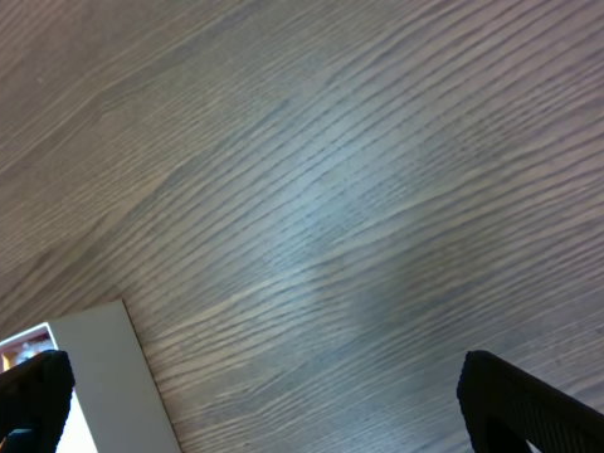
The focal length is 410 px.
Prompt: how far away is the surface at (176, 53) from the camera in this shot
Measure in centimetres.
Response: approximately 34.5 centimetres

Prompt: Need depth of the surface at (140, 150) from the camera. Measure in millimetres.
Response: approximately 351 millimetres

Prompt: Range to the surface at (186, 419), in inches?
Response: approximately 13.5 inches

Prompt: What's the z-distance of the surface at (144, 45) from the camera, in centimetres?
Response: approximately 35.0 centimetres

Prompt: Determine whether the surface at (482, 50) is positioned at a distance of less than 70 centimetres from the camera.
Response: yep

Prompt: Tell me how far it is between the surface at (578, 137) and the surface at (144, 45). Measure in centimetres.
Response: approximately 34.9 centimetres

